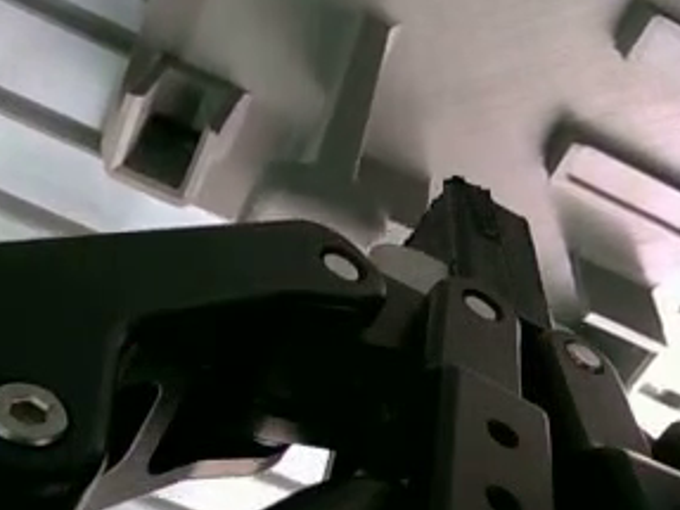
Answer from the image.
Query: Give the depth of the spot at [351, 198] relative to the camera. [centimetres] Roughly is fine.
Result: 20 centimetres
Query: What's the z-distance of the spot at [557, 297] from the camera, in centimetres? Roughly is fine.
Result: 35 centimetres
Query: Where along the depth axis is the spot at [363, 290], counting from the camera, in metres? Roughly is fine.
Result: 0.12 metres
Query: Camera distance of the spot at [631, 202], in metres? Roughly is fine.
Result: 0.32 metres
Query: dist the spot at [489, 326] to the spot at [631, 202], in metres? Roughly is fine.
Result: 0.22 metres
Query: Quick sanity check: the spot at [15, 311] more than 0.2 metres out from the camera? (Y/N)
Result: N
